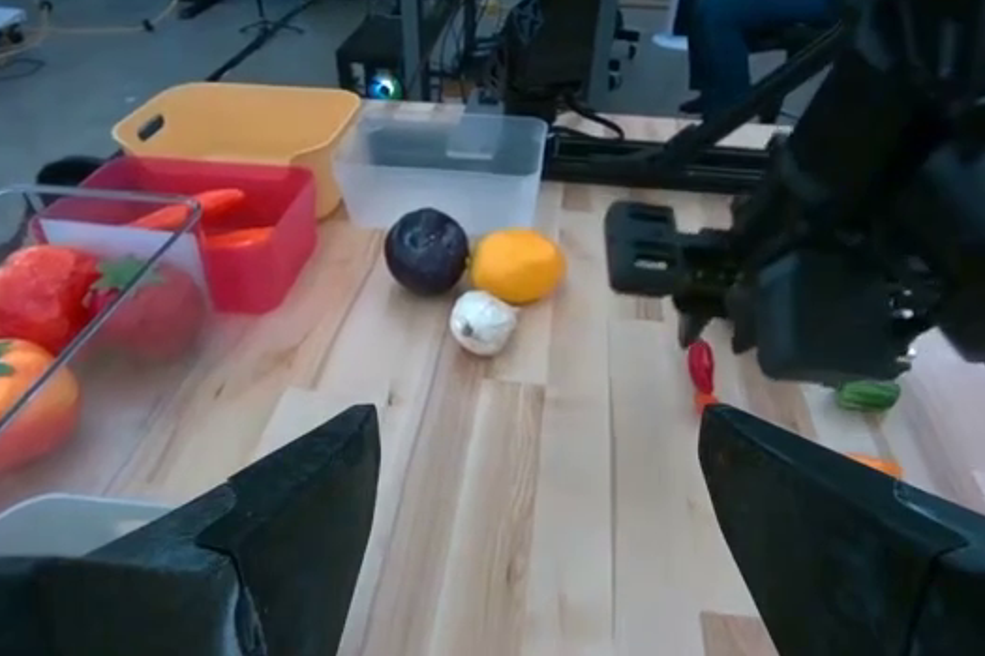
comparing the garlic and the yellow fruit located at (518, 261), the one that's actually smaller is the garlic.
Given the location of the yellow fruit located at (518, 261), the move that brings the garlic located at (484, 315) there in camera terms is 2.6 cm right, 4.2 cm up and 3.7 cm forward.
